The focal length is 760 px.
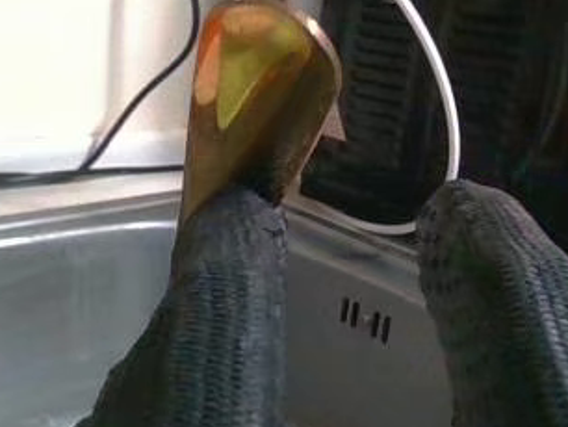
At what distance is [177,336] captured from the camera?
6.6cm

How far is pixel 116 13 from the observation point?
62.8cm

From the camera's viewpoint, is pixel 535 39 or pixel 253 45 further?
pixel 535 39

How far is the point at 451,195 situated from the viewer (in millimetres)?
95

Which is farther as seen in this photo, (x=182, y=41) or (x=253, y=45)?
(x=182, y=41)

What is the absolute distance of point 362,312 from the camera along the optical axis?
53.6 cm

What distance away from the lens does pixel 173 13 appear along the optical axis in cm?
67.3

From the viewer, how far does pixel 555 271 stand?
0.243 feet

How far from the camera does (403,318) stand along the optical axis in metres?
0.51

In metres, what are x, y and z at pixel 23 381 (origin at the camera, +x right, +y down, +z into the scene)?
(-0.186, 0.120, 0.540)

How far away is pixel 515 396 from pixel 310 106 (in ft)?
0.17

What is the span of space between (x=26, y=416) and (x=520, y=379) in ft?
1.78

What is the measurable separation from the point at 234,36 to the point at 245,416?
60mm

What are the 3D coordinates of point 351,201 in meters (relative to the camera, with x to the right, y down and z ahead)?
(0.058, -0.010, 0.629)

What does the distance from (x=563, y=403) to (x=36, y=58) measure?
58.9 cm

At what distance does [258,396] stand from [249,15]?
0.193 ft

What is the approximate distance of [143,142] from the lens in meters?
0.69

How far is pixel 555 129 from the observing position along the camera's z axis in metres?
0.51

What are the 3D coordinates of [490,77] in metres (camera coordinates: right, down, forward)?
(0.150, -0.098, 0.531)

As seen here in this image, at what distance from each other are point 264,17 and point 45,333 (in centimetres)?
48.5

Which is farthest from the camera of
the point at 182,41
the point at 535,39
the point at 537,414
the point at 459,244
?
the point at 182,41

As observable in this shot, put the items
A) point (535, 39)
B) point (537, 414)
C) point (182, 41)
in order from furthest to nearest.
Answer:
point (182, 41) > point (535, 39) > point (537, 414)

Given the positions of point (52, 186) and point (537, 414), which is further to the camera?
point (52, 186)
